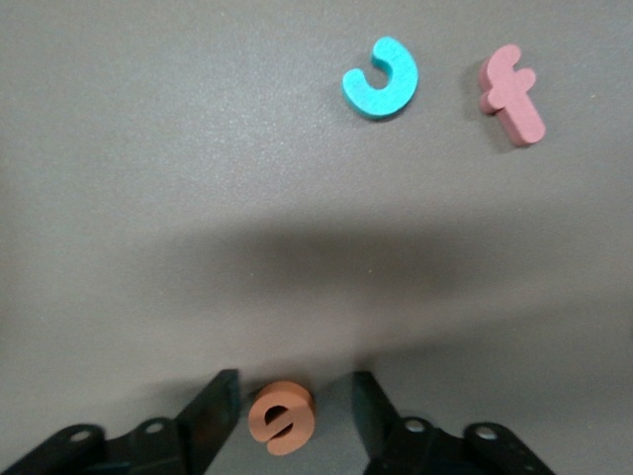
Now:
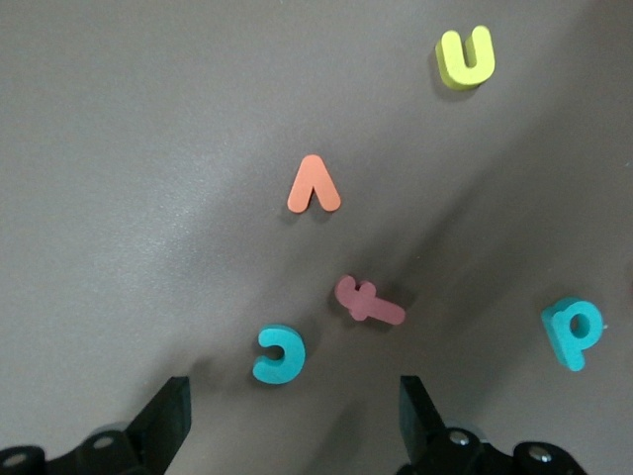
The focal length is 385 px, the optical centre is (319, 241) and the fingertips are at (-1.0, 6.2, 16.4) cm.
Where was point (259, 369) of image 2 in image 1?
[354, 81]
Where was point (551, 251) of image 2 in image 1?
out of view
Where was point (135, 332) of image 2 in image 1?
out of view
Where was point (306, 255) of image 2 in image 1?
out of view
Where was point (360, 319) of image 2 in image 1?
[494, 105]
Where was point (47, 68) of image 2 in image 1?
out of view
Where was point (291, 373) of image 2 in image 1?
[385, 107]
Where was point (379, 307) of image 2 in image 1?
[522, 107]
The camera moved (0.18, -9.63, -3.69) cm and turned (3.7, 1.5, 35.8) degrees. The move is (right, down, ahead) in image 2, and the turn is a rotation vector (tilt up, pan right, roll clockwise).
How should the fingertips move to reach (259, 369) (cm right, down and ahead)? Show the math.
In image 1: (354, 81)
Lens distortion: small
With the camera's turn undone = (354, 81) rotated by (-3.7, -1.5, -35.8) degrees = (253, 120)
Parallax in y = 120 - 369 = -249 px
Pixels from centre = 120 - 241 = -121 px
Depth = (focal length * move down - pixels from centre * move ahead) / parallax = (385 * (-9.63) - (-121) * (-3.69)) / (-249) = (-3707.55 - 446.49) / (-249) = -4154.04 / (-249) = 16.7 cm
Right of the camera = (x - centre x) * depth / focal length = (259 - 319) * 16.7 / 385 = -2.6 cm
Down from the camera = (y - centre y) * depth / focal length = (369 - 241) * 16.7 / 385 = 5.6 cm
From the fingertips = (right, down, depth) - fingertips = (-2.6, 5.6, 16.7) - (-1.0, 6.2, 16.4) = (-1.6, -0.6, 0.3) cm
Would the fingertips close on that exact spot? yes
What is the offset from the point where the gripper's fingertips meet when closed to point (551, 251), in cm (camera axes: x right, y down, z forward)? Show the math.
In image 1: out of view, so can't triangulate
Estimated depth: about 18.5 cm
Right of the camera: about 11.3 cm
Down from the camera: about 0.5 cm
From the fingertips = (right, down, depth) - fingertips = (11.3, 0.5, 18.5) - (-1.0, 6.2, 16.4) = (12.3, -5.7, 2.1) cm
Would the fingertips close on that exact spot? no
